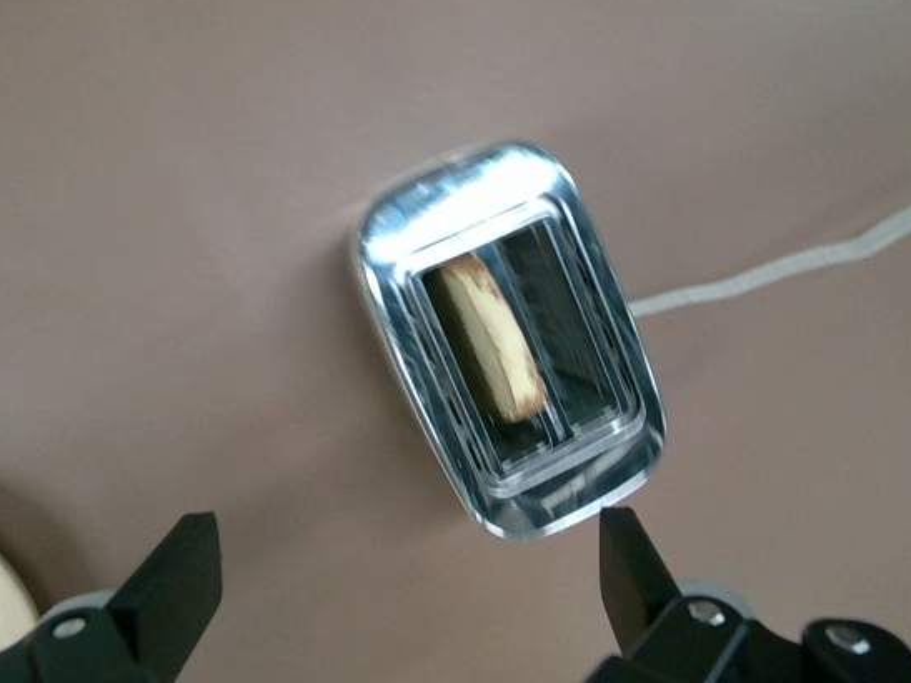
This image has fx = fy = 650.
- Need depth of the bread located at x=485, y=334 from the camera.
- 15.5 in.
